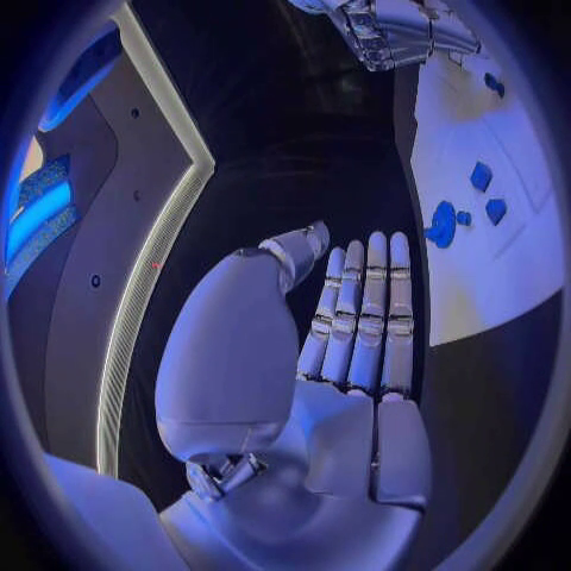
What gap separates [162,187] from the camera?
126.0 centimetres

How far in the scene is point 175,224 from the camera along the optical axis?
4.313 ft

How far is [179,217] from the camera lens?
1340 millimetres

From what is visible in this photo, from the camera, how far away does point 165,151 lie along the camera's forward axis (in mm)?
1218

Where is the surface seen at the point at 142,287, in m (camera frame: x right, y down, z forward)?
(-1.283, 0.014, 1.081)

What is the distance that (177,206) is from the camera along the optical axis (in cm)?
133.7

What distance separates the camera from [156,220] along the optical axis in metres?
1.233

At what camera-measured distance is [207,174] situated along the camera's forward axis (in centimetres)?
153.9

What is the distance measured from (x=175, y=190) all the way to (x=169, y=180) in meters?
0.147

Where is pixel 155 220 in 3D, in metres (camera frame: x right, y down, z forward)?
(-1.303, -0.514, 1.226)

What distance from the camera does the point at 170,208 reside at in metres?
1.291

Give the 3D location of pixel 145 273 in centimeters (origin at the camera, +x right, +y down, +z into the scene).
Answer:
(-126.8, -8.9, 111.3)

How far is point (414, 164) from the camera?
26.6cm
